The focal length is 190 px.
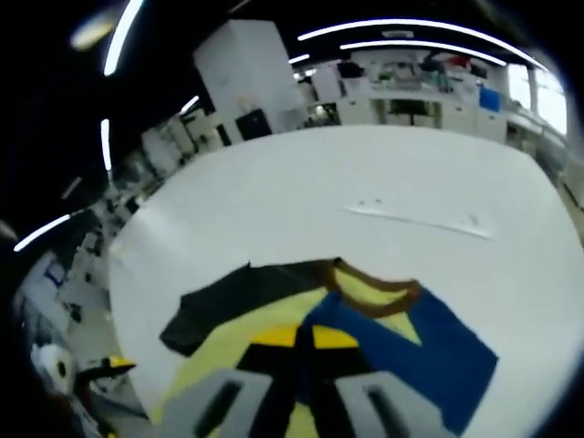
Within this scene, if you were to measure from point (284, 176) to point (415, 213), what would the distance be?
1.288ft

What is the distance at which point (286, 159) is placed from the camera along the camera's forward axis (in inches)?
26.54

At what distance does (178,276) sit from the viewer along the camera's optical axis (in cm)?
38.4

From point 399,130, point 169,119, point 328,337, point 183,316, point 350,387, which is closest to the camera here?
point 350,387

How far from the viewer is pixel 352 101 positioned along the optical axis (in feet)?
5.40

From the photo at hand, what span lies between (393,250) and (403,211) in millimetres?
98

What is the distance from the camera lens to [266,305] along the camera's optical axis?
267 mm

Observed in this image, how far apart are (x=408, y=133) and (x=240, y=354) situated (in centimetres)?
84.1

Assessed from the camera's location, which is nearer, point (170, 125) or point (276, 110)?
point (276, 110)

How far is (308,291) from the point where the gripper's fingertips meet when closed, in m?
0.14

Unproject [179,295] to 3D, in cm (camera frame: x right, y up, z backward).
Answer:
(-25.8, -12.5, -34.0)

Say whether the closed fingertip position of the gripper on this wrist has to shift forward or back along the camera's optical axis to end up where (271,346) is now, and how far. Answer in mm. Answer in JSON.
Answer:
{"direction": "back", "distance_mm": 46}

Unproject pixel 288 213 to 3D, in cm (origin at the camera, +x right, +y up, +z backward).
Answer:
(-2.3, 5.1, -41.9)

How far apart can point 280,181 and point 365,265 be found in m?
0.38

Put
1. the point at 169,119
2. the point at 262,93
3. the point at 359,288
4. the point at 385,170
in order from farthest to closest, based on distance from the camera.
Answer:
1. the point at 169,119
2. the point at 262,93
3. the point at 385,170
4. the point at 359,288

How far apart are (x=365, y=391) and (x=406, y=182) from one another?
433 millimetres

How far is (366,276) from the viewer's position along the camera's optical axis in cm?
25.1

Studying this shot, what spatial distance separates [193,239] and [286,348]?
49.0cm

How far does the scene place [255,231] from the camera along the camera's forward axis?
0.41 meters

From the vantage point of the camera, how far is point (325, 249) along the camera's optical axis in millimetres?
317

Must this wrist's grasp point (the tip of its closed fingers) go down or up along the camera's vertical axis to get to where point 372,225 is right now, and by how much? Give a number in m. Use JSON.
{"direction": "up", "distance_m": 0.075}

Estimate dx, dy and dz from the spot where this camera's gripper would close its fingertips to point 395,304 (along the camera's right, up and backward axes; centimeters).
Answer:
(10.8, -2.9, -8.0)

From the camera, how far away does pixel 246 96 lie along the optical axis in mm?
2012

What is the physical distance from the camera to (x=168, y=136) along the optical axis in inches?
153.74

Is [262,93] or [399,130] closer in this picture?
[399,130]

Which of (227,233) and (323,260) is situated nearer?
(323,260)

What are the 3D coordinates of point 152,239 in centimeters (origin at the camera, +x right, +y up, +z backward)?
(-58.1, -1.0, -59.8)
